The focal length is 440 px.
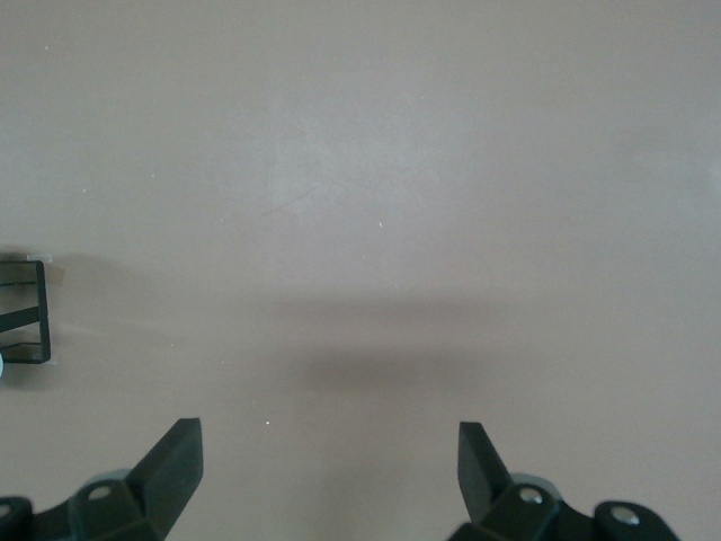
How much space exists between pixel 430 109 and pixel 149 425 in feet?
1.79

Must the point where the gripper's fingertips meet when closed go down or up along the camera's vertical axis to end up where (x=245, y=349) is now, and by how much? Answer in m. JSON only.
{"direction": "down", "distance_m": 0.040}

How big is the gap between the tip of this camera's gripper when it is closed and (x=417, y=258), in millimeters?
400

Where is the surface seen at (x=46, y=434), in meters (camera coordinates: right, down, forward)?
(-0.422, 0.216, 0.576)

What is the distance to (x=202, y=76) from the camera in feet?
1.71

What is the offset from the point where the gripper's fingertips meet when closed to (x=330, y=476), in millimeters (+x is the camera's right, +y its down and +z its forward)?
(-33, 215, 421)

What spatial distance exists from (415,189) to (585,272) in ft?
0.79

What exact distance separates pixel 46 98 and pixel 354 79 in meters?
0.37

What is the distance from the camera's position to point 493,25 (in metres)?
0.52

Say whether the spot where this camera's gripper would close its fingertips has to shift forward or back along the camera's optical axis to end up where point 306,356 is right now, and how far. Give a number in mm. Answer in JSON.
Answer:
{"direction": "forward", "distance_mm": 400}

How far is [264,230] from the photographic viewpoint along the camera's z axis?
0.54 m

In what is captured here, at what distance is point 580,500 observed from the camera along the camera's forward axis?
591mm

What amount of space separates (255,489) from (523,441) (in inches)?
14.45

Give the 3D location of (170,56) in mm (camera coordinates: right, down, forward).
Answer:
(-231, -258, 518)

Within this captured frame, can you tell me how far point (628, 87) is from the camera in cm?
52.4

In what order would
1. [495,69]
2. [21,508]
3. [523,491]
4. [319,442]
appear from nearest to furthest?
[523,491] < [21,508] < [495,69] < [319,442]

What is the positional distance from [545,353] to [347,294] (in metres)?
0.27

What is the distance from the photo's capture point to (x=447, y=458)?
58.2 centimetres

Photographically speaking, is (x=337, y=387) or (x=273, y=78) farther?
(x=337, y=387)

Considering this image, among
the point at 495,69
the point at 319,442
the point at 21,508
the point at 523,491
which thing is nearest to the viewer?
the point at 523,491

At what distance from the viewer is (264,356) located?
0.56 m

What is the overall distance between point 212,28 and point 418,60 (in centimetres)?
24.8

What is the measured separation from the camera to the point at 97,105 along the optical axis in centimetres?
52.4

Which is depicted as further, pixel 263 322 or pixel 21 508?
pixel 263 322

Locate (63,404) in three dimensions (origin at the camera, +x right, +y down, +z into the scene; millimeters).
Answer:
(-396, 174, 571)

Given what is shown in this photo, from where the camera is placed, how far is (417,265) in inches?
21.63

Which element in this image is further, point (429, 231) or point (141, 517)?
point (429, 231)
